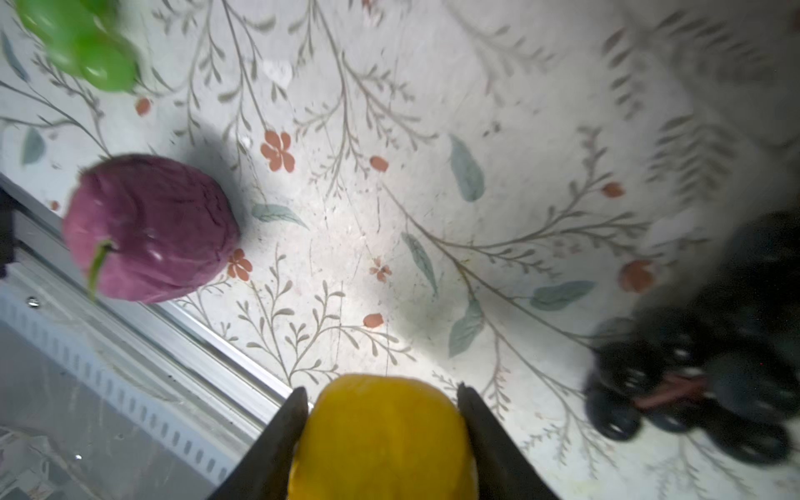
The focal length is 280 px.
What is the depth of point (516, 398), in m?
0.130
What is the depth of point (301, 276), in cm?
14.2
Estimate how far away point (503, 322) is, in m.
0.122
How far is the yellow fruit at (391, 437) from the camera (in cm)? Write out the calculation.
Physical span ≈ 4.5 cm
Opposite edges: (301, 437), (468, 437)
Span in pixels = 468 − 301 = 167 px
Distance from the camera = focal length × physical span / span in pixels = 280 × 4.5 / 167 = 7.5 cm
